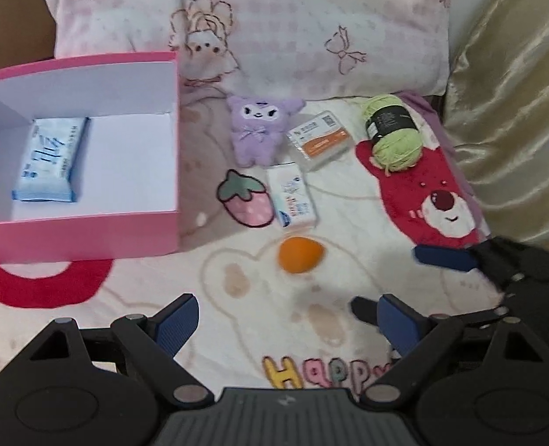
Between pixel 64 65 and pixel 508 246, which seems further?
pixel 64 65

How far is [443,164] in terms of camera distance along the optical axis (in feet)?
1.637

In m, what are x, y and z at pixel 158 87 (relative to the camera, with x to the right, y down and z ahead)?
(-0.145, -0.168, 0.365)

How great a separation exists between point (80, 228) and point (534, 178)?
0.834 metres

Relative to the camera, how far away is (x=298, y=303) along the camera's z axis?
1.145 feet

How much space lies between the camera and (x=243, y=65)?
41.2 cm

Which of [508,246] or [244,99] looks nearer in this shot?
[508,246]

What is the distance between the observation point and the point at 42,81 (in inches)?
11.48

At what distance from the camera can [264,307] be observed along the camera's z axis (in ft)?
1.110

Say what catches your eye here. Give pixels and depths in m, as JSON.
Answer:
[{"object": "gold curtain", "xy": [544, 82], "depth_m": 0.531}]

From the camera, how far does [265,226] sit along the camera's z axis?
38.1 centimetres

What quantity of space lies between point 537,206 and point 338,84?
0.544 m

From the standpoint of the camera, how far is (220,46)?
378 mm

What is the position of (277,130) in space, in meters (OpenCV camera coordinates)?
(0.004, -0.117, 0.401)

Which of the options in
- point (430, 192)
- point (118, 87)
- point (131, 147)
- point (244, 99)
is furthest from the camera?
point (430, 192)

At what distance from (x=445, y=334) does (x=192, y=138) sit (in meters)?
0.389

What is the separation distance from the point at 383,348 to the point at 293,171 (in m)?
0.241

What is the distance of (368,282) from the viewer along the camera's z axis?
1.240 feet
